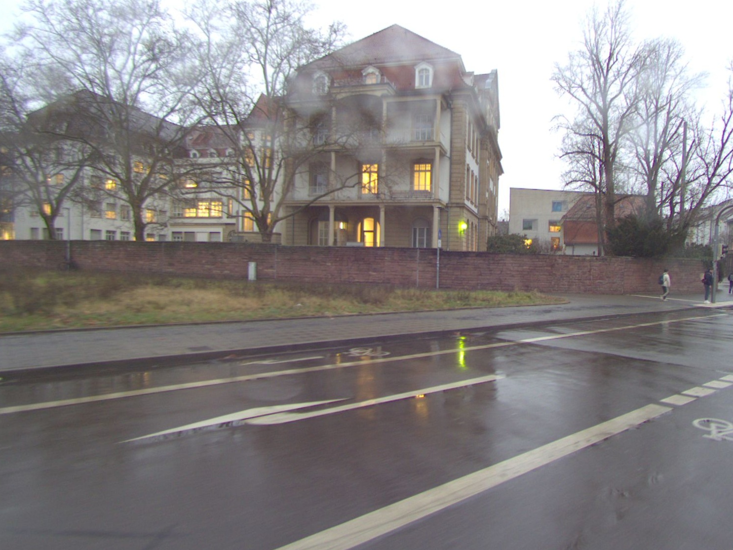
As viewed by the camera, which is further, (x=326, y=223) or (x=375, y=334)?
(x=326, y=223)

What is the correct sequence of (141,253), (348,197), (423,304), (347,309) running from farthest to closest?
(348,197) > (141,253) > (423,304) > (347,309)

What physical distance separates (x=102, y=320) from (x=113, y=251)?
2953cm

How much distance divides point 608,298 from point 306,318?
17437 mm

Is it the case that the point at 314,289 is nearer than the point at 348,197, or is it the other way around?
the point at 314,289

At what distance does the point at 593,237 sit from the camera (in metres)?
63.0

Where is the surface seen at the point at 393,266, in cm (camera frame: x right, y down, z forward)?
(164, -48, 2906)

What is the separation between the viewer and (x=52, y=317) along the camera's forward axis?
35.3 feet

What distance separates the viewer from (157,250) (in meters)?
35.3

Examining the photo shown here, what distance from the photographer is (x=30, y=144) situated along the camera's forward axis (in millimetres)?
35681

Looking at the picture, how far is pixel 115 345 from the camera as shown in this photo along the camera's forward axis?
863cm

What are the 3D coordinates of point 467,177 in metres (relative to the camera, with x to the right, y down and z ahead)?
(8.91, -8.17, 42.28)

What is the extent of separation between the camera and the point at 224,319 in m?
11.7

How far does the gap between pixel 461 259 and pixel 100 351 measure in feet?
73.8

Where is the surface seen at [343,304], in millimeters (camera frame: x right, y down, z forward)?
(-692, 889, 15343)

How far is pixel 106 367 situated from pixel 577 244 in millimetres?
65012

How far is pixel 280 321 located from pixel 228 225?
6532 centimetres

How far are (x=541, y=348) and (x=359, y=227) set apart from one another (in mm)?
35573

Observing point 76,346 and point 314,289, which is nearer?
point 76,346

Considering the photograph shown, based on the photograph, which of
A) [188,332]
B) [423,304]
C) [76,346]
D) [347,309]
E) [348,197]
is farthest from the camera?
[348,197]

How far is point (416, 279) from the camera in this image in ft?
94.4

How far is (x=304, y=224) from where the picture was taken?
45.1m

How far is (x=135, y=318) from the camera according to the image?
10.9 m
